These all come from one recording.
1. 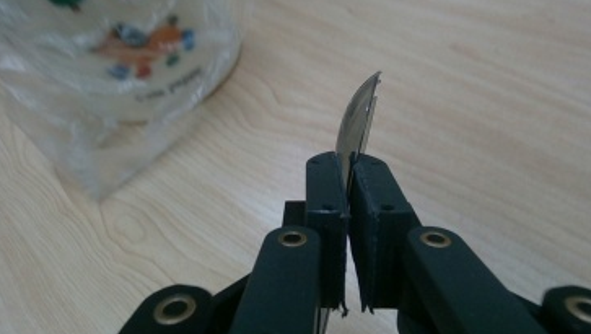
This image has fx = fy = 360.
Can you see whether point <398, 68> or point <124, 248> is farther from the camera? point <398, 68>
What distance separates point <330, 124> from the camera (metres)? around 0.223 metres
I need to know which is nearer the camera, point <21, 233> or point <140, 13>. point <140, 13>
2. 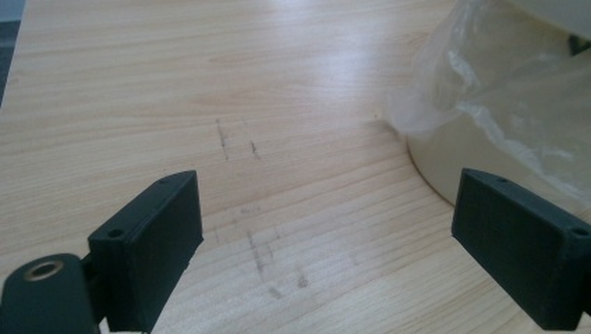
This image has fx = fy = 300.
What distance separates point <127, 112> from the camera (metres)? around 0.233 metres
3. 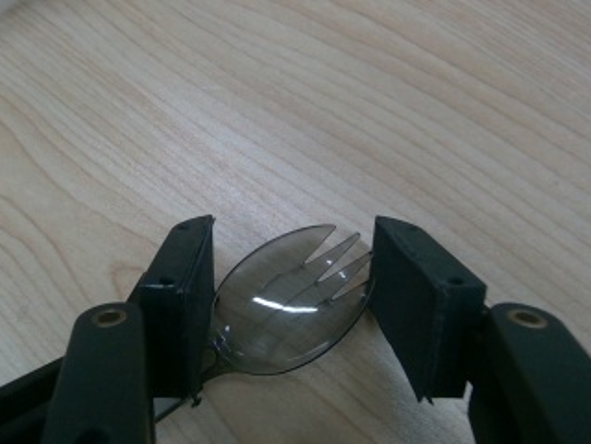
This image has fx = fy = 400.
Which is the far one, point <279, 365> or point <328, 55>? point <328, 55>
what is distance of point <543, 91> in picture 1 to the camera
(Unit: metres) around 0.206 metres
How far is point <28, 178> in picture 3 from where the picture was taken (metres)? around 0.113 metres
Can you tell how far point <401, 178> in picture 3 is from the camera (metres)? around 0.124 metres
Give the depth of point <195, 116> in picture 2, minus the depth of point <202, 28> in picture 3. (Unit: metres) 0.104 metres
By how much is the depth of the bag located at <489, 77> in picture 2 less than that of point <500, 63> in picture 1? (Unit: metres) 0.080 metres
